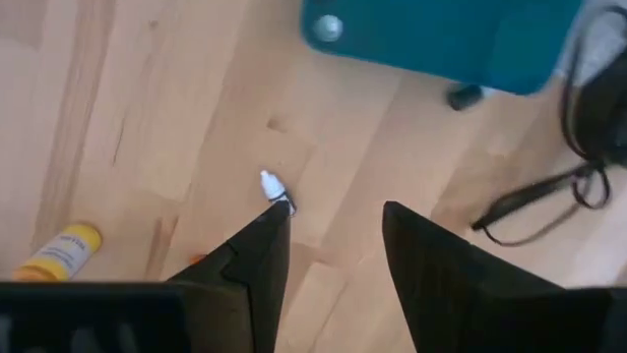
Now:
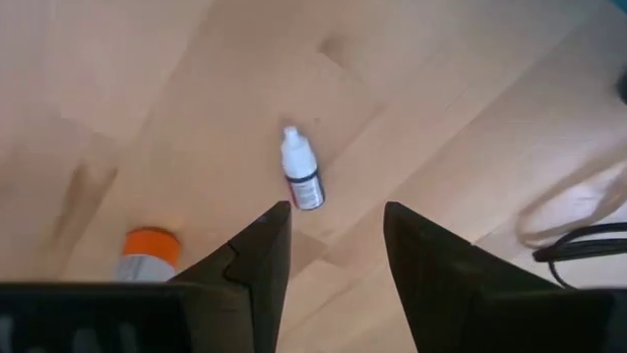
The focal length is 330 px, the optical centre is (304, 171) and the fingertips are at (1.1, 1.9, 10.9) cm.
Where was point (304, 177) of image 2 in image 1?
[277, 196]
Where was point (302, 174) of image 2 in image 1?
[275, 195]
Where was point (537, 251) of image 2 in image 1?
[472, 223]
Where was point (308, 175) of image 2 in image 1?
[279, 195]
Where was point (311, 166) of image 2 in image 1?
[281, 190]
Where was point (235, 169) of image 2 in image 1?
[240, 202]
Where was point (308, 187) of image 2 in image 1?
[285, 200]
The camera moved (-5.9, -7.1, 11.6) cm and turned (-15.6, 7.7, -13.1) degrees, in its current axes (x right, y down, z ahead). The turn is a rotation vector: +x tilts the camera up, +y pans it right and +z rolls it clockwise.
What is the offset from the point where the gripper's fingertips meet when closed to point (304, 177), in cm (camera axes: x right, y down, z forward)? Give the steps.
Same point in image 1: (277, 196)
Lens distortion: small
Corrected for the turn = (277, 196) rotated by (15.6, -7.7, 13.1) degrees = (236, 93)
Disparity in y = 93 - 177 = -84 px
Pixels from centre = 93 - 171 = -78 px
Depth = (focal length × move down - pixels from centre × move ahead) / disparity = (330 × (-7.1) - (-78) × 11.6) / (-84) = (-2343 - (-904.8)) / (-84) = -1438.2 / (-84) = 17.1 cm
Right of the camera = (x - centre x) × depth / focal length = (304 - 304) × 17.1 / 330 = 0.0 cm
Down from the camera = (y - centre y) × depth / focal length = (177 - 171) × 17.1 / 330 = 0.3 cm
From the fingertips = (right, down, depth) - fingertips = (0.0, 0.3, 17.1) - (1.1, 1.9, 10.9) = (-1.1, -1.6, 6.2) cm
Would closing now pinch that exact spot? no
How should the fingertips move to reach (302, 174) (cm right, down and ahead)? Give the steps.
Same point in image 1: (275, 195)
Lens distortion: small
Corrected for the turn = (275, 195) rotated by (15.6, -7.7, 13.1) degrees = (234, 92)
Disparity in y = 92 - 174 = -82 px
Pixels from centre = 92 - 171 = -79 px
Depth = (focal length × move down - pixels from centre × move ahead) / disparity = (330 × (-7.1) - (-79) × 11.6) / (-82) = (-2343 - (-916.4)) / (-82) = -1426.6 / (-82) = 17.4 cm
Right of the camera = (x - centre x) × depth / focal length = (302 - 304) × 17.4 / 330 = -0.1 cm
Down from the camera = (y - centre y) × depth / focal length = (174 - 171) × 17.4 / 330 = 0.2 cm
From the fingertips = (right, down, depth) - fingertips = (-0.1, 0.2, 17.4) - (1.1, 1.9, 10.9) = (-1.2, -1.7, 6.5) cm
Would closing now pinch that exact spot? no
